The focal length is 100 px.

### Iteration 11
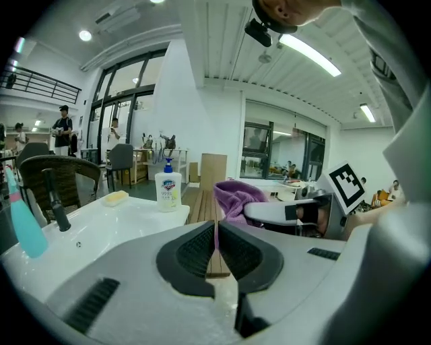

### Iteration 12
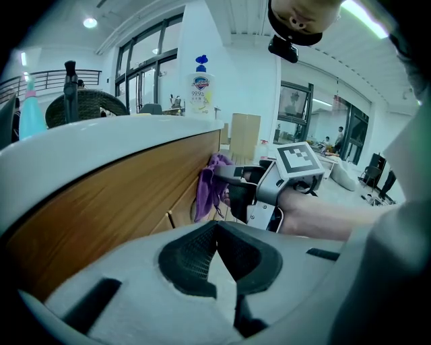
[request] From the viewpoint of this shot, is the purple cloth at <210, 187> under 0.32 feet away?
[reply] no
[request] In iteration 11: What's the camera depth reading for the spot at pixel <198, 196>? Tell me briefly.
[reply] Around 6.1 feet.
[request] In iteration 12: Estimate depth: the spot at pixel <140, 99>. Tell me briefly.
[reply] It's about 8.6 feet away.
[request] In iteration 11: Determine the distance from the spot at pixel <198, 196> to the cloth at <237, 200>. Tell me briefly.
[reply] It's about 5.8 feet.
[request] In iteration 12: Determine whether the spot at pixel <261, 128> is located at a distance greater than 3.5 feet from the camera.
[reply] yes
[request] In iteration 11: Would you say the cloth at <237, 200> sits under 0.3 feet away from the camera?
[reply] no
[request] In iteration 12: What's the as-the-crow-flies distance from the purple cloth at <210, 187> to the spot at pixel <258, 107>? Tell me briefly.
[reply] About 7.7 feet apart.
